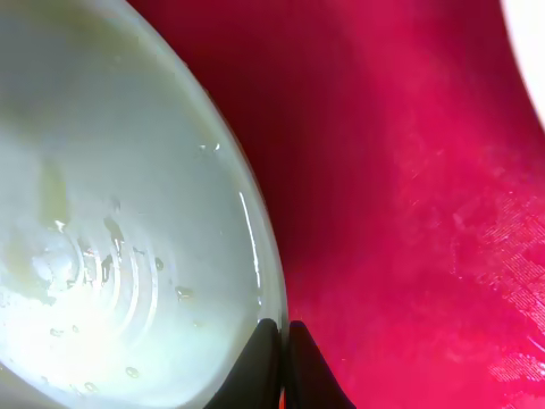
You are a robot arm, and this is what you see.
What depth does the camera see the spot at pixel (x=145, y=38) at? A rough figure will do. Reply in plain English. Its depth is about 95 mm.
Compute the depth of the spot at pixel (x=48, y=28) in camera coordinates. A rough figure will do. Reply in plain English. Maybe 102 mm.
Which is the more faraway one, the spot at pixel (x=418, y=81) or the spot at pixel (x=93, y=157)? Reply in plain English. It would be the spot at pixel (x=93, y=157).
